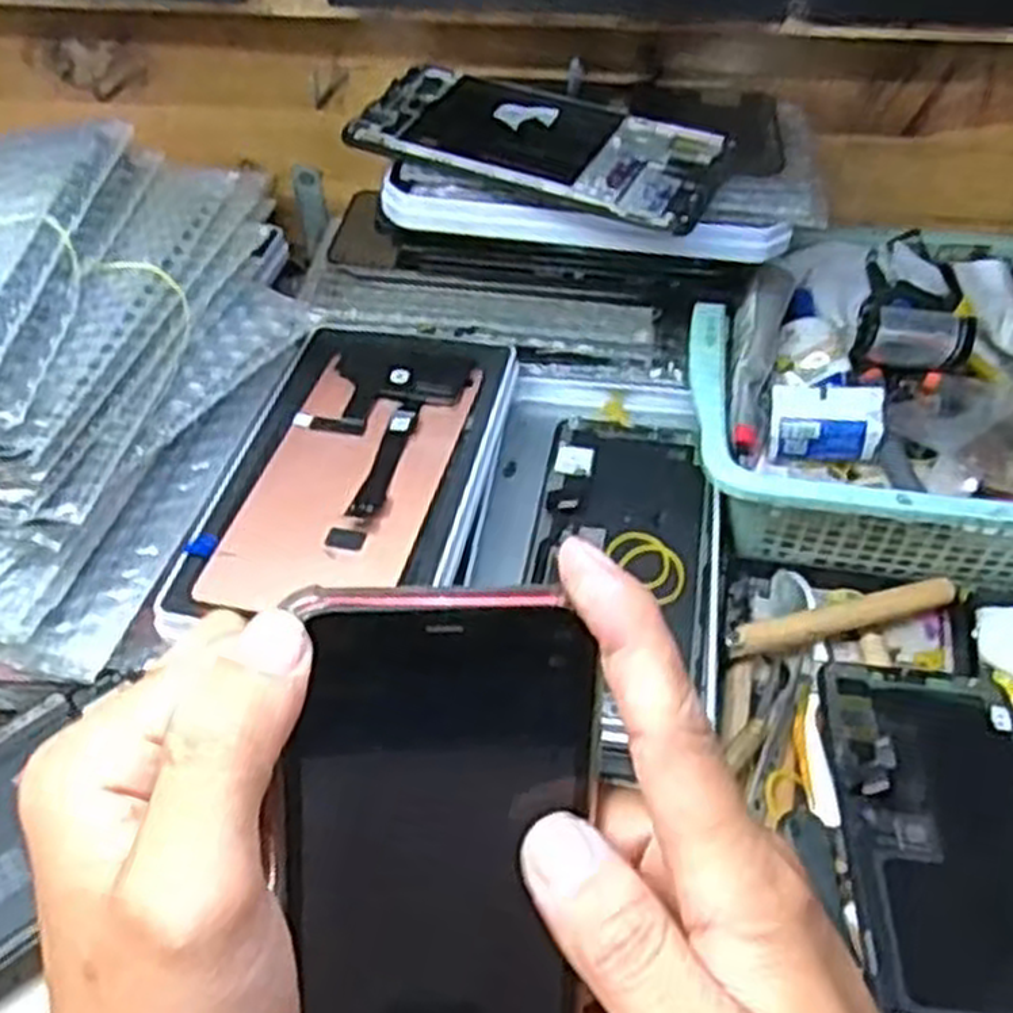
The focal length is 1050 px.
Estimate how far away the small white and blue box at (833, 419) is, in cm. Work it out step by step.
Edge pixels: (769, 423), (884, 423)
True span ≈ 5.0 cm
Span in pixels = 884 - 769 = 115 px
Distance = focal length · true span / span in pixels = 1050 · 5.0 / 115 = 45.7 cm
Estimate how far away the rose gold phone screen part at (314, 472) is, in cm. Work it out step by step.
Edge pixels: (159, 606), (512, 351)
True span ≈ 17.9 cm
Span in pixels = √((512 - 159)² + (606 - 351)²) = 435 px
Distance = focal length · true span / span in pixels = 1050 · 17.9 / 435 = 43.2 cm
